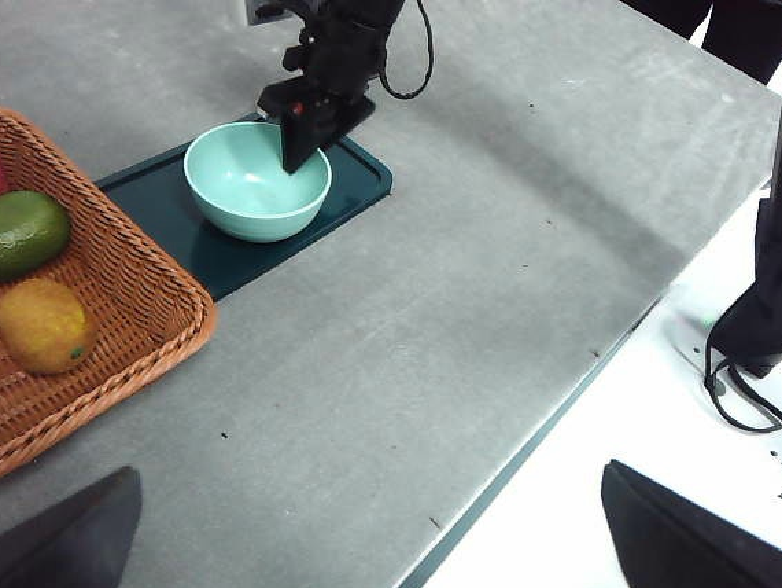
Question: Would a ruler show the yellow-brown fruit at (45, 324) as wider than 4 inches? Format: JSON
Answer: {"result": false}

